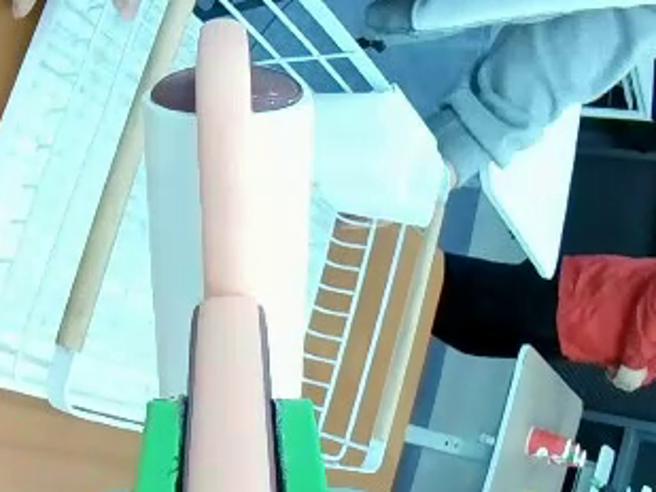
(1) What's the camera's distance to pixel <344, 200>?
a) 71.1 centimetres b) 110.8 centimetres
Solution: a
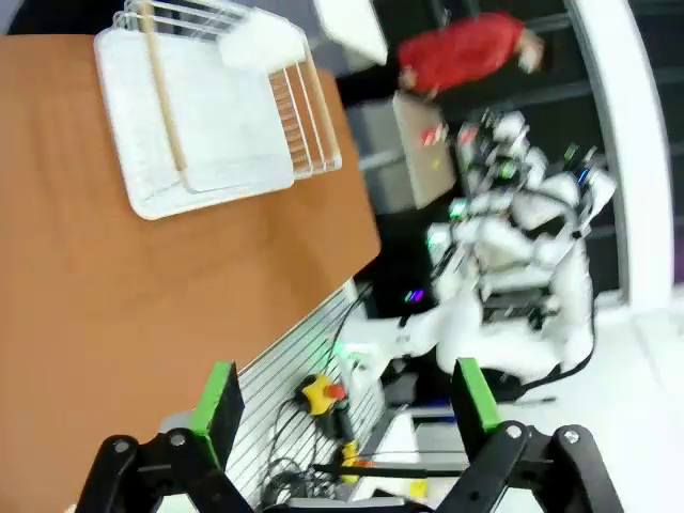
(2) What's the camera's distance to the rack located at <208, 108>?
a) 97.7 centimetres b) 63.0 centimetres c) 151.4 centimetres d) 234.7 centimetres
Solution: b
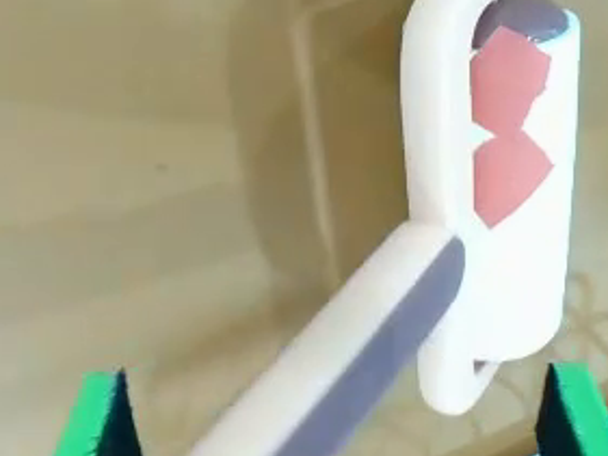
(3) What's the camera's distance to the lint roller located at <470, 228>?
a) 11.9 centimetres b) 19.6 centimetres
Solution: b
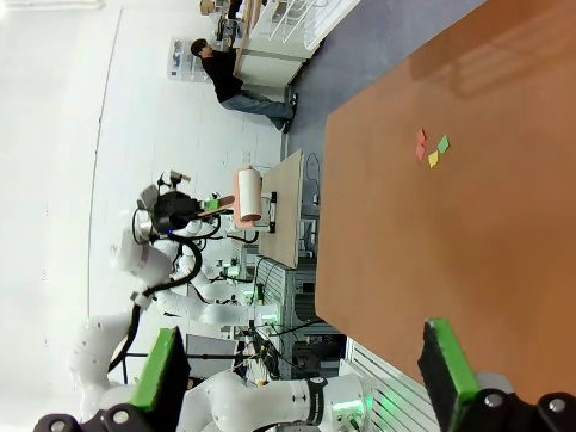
(4) What's the camera's distance to pixel <483, 47>?
a) 126.3 centimetres b) 39.0 centimetres c) 85.4 centimetres d) 57.7 centimetres
Solution: d
